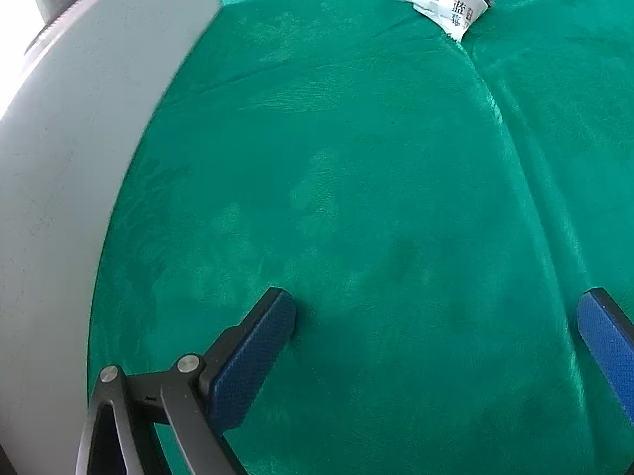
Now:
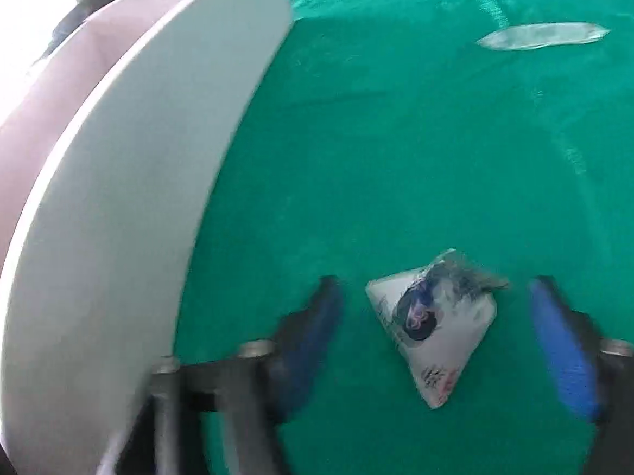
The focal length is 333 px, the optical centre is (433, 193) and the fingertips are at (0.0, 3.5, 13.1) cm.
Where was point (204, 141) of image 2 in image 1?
[112, 143]
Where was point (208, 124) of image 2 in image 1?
[117, 126]
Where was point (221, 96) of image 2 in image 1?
[131, 96]
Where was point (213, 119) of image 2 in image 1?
[121, 119]
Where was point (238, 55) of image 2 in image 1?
[149, 51]
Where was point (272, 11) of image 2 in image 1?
[193, 1]
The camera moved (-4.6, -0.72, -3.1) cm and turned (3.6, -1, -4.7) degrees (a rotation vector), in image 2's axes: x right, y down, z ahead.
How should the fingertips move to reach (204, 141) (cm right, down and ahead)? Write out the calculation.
Match in image 1: (112, 143)
Lens distortion: too large to triangulate
Estimated depth ≈ 15.9 cm
Right of the camera ≈ -13.3 cm
Down from the camera ≈ -3.0 cm
Offset = (right, down, depth) - fingertips = (-13.3, -3.0, 15.9) - (0.0, 3.5, 13.1) = (-13.3, -6.5, 2.8) cm
Is that point where the fingertips would close? no
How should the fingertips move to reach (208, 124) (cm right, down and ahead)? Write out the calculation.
Match in image 1: (117, 126)
Lens distortion: too large to triangulate
Estimated depth ≈ 16.2 cm
Right of the camera ≈ -13.4 cm
Down from the camera ≈ -4.1 cm
Offset = (right, down, depth) - fingertips = (-13.4, -4.1, 16.2) - (0.0, 3.5, 13.1) = (-13.4, -7.6, 3.1) cm
Is that point where the fingertips would close? no
